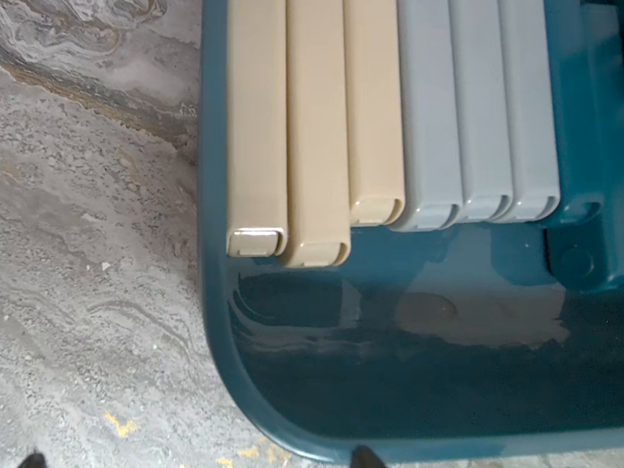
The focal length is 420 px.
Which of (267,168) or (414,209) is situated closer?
(267,168)

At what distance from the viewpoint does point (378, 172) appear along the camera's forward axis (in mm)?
191

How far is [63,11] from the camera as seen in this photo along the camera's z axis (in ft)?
0.547

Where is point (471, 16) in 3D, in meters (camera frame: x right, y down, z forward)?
(0.068, -0.093, 0.215)

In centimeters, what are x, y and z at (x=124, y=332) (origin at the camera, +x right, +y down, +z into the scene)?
(-8.4, 4.2, 17.5)

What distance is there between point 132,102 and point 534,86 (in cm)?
18.6

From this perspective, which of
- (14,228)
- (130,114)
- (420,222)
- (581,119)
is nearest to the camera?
(14,228)

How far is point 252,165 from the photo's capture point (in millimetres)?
165

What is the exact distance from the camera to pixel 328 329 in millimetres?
217

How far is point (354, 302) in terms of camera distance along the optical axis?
0.224m

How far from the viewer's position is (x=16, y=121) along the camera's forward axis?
6.13 inches

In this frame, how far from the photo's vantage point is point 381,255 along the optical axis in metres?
0.232

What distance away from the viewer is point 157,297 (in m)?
0.183

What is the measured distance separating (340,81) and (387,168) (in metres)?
0.040

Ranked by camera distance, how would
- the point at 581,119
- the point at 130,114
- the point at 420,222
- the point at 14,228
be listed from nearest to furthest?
the point at 14,228 → the point at 130,114 → the point at 420,222 → the point at 581,119

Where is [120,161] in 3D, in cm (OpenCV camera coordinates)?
(-8.7, -3.1, 17.7)

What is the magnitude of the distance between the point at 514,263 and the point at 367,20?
153 millimetres

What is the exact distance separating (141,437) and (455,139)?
0.615 feet

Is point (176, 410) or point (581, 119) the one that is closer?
point (176, 410)

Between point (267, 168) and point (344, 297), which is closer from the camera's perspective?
point (267, 168)

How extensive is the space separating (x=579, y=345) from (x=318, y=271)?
0.550ft

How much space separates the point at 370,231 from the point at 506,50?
9.8cm

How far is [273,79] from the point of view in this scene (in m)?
0.171
